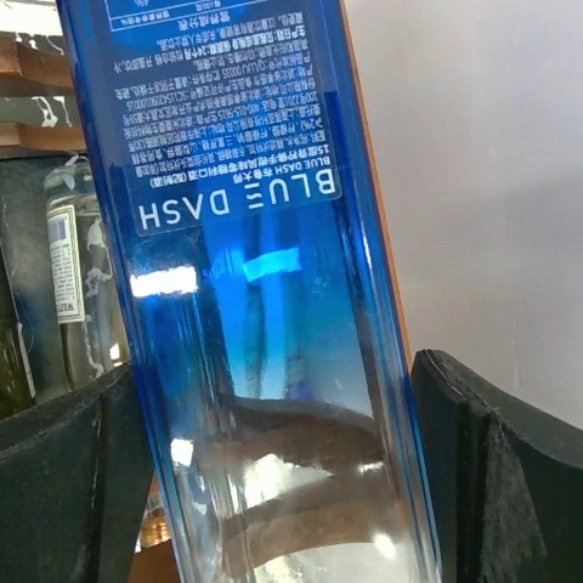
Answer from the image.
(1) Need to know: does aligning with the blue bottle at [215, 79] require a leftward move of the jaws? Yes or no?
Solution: yes
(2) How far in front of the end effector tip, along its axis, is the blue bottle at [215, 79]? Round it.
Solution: ~2 cm
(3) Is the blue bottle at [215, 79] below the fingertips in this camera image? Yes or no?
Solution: no
